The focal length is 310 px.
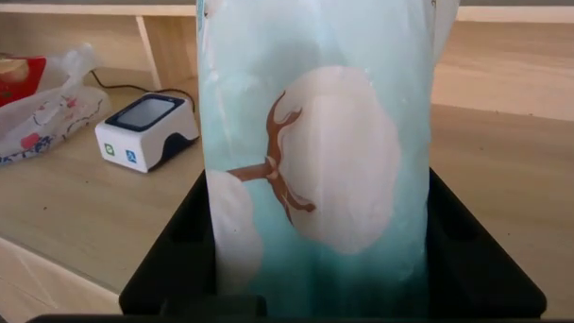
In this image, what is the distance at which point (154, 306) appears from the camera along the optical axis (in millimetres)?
66

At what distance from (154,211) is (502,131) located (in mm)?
534

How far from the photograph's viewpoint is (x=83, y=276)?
307 mm

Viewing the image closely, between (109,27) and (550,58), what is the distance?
927 millimetres

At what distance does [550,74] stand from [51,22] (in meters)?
1.16

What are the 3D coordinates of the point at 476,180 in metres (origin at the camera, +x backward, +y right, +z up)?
(-0.399, 0.248, -0.025)

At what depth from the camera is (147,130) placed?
1.372ft

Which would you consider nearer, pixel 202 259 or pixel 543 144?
pixel 202 259

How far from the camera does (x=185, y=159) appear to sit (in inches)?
18.42

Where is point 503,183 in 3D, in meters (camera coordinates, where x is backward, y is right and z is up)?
(-0.391, 0.280, -0.029)

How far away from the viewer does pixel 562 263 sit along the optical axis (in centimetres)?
29.4

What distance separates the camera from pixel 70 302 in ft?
1.21

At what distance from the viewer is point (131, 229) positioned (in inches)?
13.95

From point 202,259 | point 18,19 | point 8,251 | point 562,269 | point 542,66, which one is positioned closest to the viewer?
point 202,259

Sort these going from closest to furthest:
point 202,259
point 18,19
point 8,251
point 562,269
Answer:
point 202,259
point 562,269
point 8,251
point 18,19

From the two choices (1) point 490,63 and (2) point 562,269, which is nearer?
(2) point 562,269

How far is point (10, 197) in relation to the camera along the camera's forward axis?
41.2 cm

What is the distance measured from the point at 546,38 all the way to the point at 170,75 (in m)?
0.70

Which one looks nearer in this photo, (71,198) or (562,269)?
(562,269)

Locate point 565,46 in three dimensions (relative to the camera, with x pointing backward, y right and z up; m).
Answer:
(-0.438, 0.405, 0.167)

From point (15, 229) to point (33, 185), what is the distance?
87 mm

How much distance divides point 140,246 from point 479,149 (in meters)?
0.47

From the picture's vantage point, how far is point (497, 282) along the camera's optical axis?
0.07 metres
